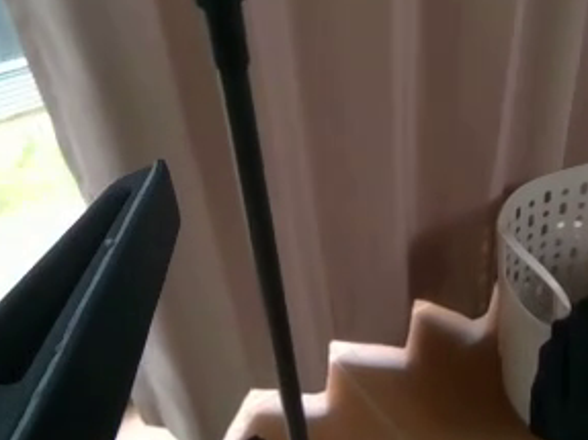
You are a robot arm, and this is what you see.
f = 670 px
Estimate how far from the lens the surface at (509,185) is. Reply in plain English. It's 109.4 cm away.
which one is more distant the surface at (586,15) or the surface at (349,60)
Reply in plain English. The surface at (586,15) is more distant.
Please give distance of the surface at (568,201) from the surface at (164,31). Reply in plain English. Best guess: 71.4 cm.
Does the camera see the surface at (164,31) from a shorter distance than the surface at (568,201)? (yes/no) yes
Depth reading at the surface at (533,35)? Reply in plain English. I'd say 97.7 cm.
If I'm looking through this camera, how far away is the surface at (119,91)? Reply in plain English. Roughly 70.7 cm from the viewpoint.
